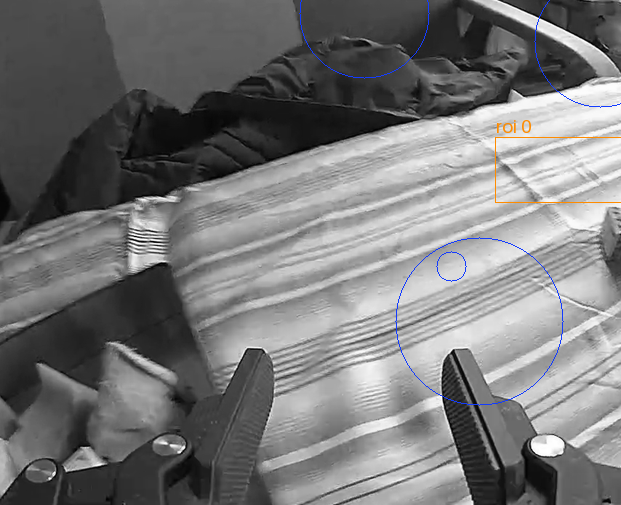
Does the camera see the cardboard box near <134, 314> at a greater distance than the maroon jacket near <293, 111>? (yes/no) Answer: No.
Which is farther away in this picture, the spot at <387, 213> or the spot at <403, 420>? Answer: The spot at <387, 213>.
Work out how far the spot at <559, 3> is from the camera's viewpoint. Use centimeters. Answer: 76.2 cm.
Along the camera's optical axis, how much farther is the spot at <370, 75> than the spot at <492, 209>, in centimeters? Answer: 18.2 cm.
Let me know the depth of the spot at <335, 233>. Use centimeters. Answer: 35.9 cm.
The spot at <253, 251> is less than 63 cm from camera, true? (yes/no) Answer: Yes.
